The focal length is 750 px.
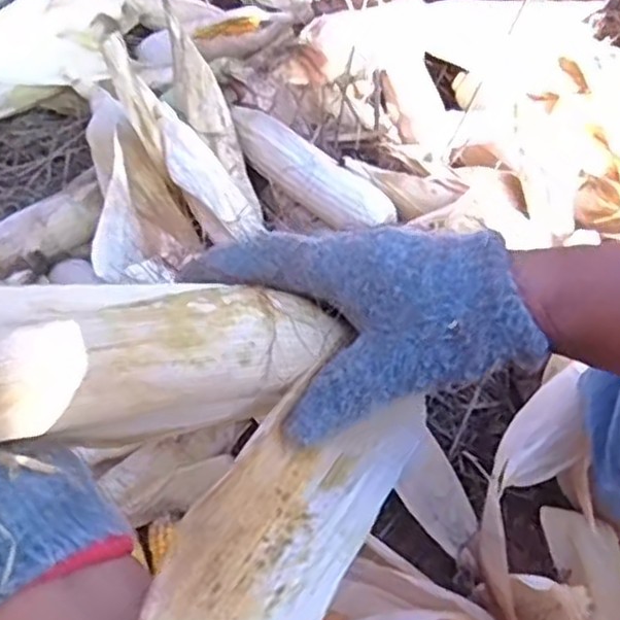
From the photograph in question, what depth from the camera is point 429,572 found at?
28.26 inches

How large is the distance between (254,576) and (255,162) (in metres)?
0.598

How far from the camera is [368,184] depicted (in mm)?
774

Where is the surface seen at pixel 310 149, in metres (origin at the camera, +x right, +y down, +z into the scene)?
(0.001, -0.168, 0.790)

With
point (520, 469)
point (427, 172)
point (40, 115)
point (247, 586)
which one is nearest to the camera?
point (247, 586)

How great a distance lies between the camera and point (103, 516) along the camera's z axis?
0.269m

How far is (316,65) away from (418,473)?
43.8 cm

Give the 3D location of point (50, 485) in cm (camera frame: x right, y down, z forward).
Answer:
(-8.9, 6.1, 26.4)

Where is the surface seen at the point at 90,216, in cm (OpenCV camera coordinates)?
(-23.3, -9.9, 80.8)

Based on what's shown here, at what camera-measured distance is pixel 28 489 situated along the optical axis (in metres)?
0.258

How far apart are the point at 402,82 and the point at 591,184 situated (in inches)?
10.24

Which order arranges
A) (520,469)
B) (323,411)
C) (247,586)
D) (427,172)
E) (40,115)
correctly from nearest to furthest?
1. (247,586)
2. (323,411)
3. (520,469)
4. (427,172)
5. (40,115)

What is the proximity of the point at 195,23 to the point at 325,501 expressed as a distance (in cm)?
74.4

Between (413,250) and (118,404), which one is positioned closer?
(118,404)

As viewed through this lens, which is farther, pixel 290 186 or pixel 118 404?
pixel 290 186

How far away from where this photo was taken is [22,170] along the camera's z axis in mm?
847

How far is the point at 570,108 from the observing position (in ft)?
2.965

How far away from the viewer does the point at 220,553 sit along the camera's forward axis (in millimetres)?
276

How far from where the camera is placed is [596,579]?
0.673 meters

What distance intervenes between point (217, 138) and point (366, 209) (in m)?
0.175

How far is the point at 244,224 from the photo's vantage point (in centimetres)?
76.2

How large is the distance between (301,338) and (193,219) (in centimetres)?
46.6

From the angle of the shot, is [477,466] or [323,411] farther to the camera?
[477,466]
